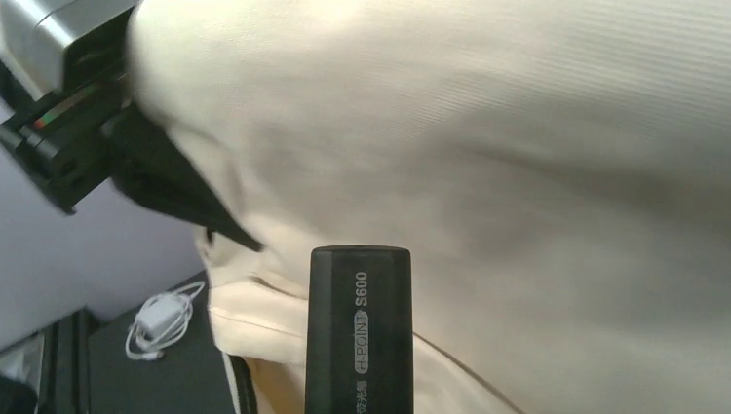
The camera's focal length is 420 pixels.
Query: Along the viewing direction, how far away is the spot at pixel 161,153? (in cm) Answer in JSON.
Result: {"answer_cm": 18.3}
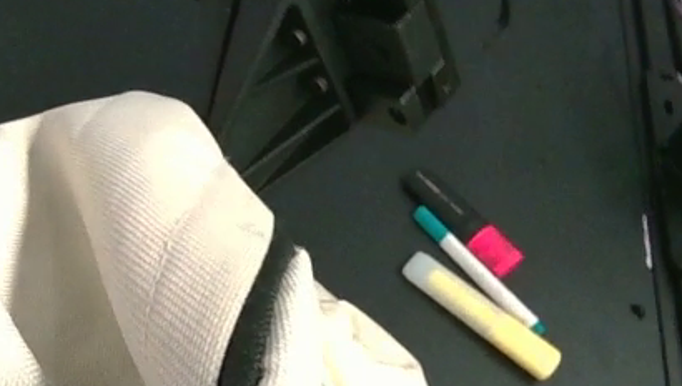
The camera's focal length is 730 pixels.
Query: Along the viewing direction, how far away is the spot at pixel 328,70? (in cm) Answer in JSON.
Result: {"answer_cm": 24.7}
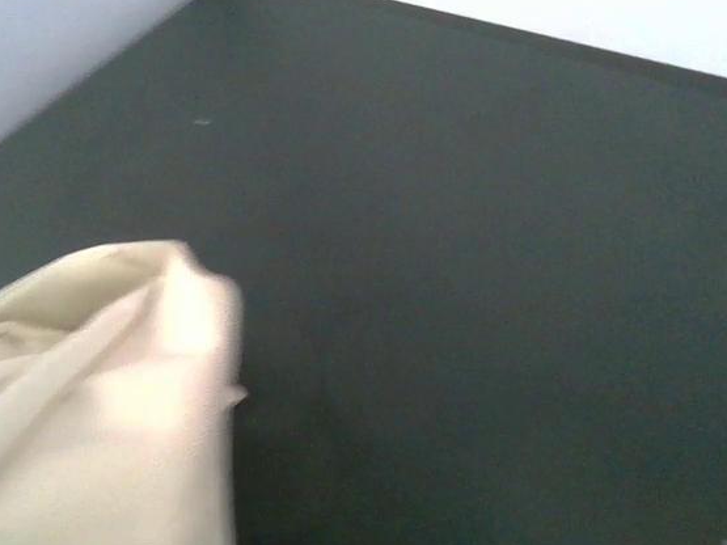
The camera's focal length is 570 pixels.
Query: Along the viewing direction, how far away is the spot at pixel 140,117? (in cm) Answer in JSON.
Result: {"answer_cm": 48.1}
